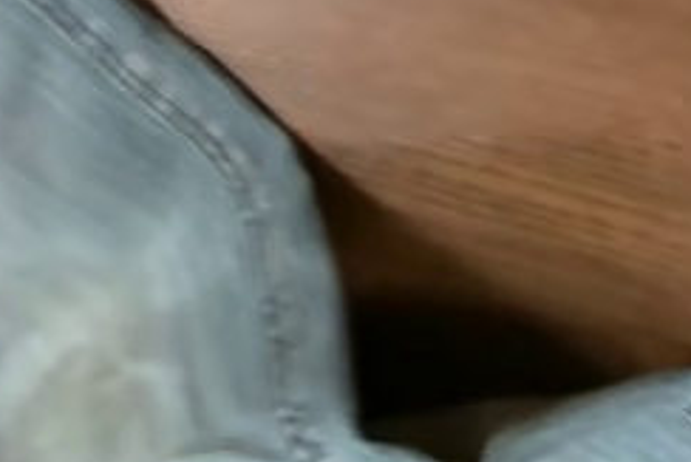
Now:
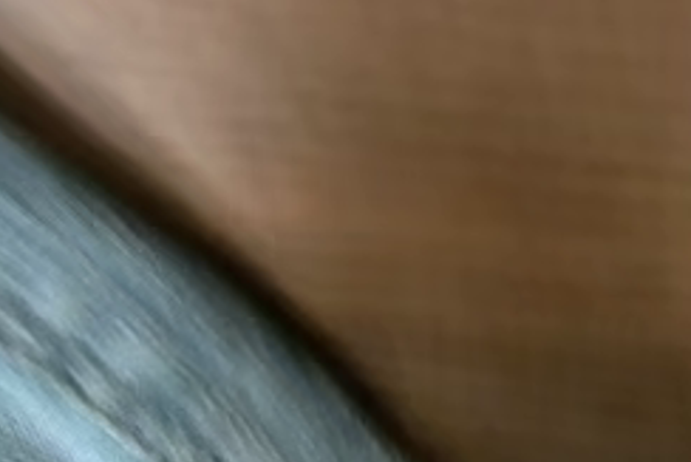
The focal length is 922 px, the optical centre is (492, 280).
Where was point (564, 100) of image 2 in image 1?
out of view
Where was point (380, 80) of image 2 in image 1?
out of view
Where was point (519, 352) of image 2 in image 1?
out of view
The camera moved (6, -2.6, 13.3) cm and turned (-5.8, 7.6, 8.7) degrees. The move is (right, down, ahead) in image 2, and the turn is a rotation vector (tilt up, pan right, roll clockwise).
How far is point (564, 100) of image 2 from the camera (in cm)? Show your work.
Match in image 1: out of view, so can't triangulate
Estimated depth ≈ 7.1 cm
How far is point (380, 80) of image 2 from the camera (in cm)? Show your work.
Match in image 1: out of view, so can't triangulate
Estimated depth ≈ 7.1 cm
